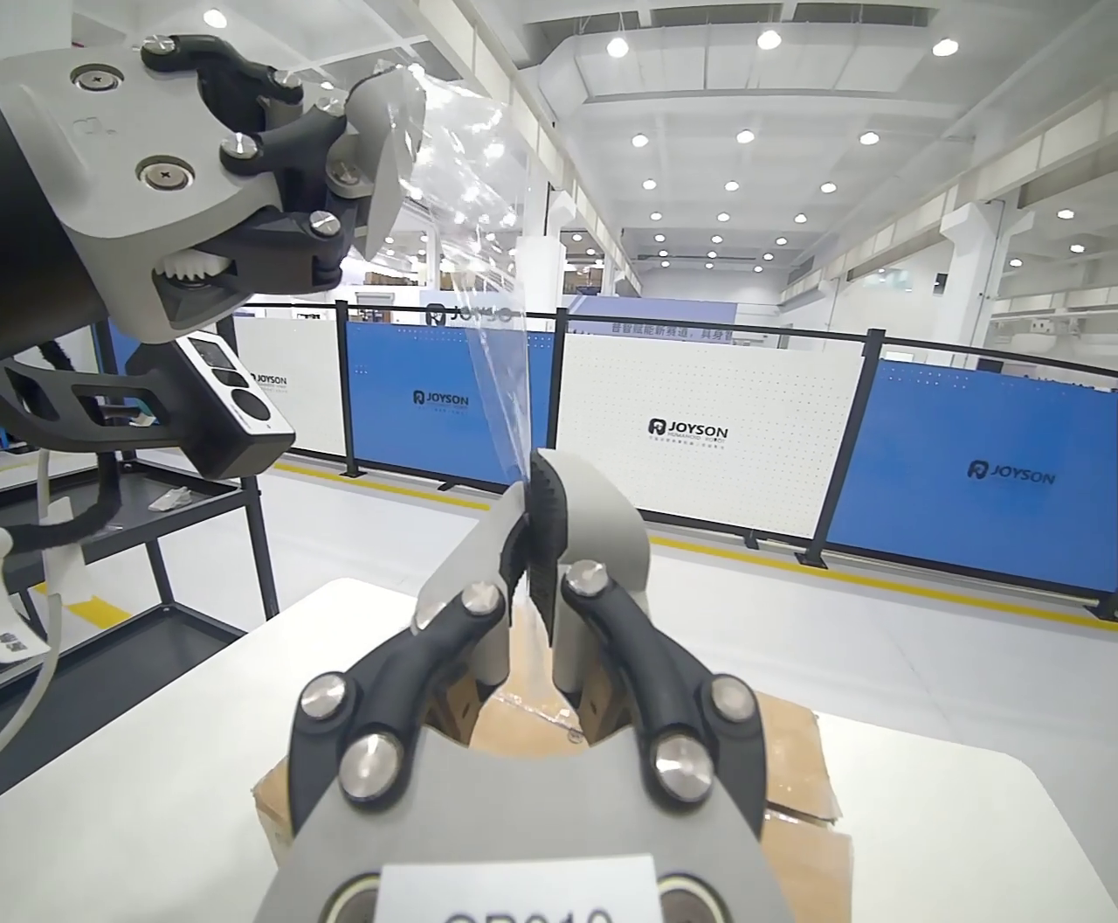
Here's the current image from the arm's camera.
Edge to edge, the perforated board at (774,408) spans 0.95 m.
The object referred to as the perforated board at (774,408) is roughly 1.45 m long.
